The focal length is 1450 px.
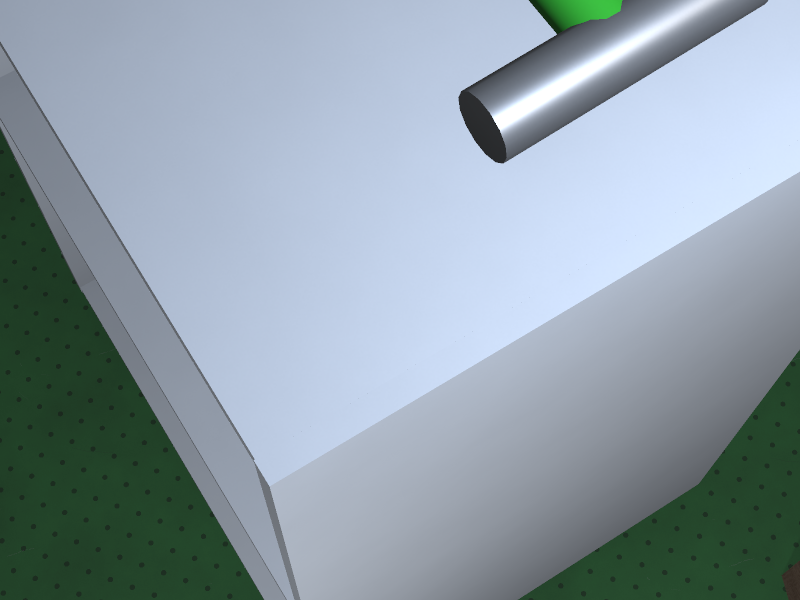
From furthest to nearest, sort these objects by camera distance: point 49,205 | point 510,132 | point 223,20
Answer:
point 49,205
point 223,20
point 510,132

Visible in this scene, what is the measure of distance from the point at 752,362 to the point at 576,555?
29.4 centimetres

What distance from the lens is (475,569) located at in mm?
790

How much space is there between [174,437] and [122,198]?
1.935 feet

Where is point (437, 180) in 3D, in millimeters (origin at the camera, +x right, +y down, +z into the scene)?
(12, -39, 475)

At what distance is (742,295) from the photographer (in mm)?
588

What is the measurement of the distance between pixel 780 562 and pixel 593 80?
0.646 metres

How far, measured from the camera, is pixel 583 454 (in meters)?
0.684

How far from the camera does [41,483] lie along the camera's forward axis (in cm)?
103.7

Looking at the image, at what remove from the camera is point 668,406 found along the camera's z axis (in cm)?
70.6

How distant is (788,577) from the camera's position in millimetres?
1003

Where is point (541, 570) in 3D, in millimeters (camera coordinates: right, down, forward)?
(93, 177, 950)

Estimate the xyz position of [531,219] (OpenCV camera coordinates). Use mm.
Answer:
(43, -26, 470)

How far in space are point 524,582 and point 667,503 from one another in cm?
14.3

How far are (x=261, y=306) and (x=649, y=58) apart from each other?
0.490 ft

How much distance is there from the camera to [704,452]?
91.9cm

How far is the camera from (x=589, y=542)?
38.16 inches

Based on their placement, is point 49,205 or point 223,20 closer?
point 223,20

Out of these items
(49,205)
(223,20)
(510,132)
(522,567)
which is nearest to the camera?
(510,132)

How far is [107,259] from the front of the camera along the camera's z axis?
778 mm

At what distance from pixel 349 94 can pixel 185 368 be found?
303 mm

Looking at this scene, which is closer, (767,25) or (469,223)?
(469,223)
